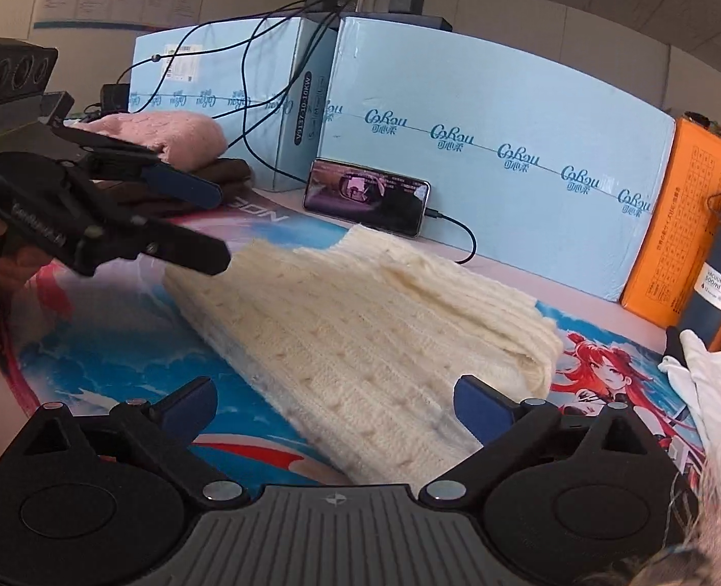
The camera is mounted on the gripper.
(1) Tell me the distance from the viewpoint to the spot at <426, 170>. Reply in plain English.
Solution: Along the camera's viewing axis, the spot at <426, 170> is 47 cm out.
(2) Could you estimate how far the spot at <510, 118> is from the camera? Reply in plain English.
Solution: In camera coordinates, the spot at <510, 118> has a depth of 41 cm.
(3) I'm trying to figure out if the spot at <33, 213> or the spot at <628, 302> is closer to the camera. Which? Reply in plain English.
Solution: In this photo, of the spot at <33, 213> and the spot at <628, 302>, the one closer to the camera is the spot at <33, 213>.
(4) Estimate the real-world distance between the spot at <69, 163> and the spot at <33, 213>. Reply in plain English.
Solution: The spot at <69, 163> and the spot at <33, 213> sit about 6 cm from each other.
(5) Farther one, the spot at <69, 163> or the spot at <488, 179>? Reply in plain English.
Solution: Comparing how far the spot at <69, 163> and the spot at <488, 179> are from the camera, the farther is the spot at <488, 179>.
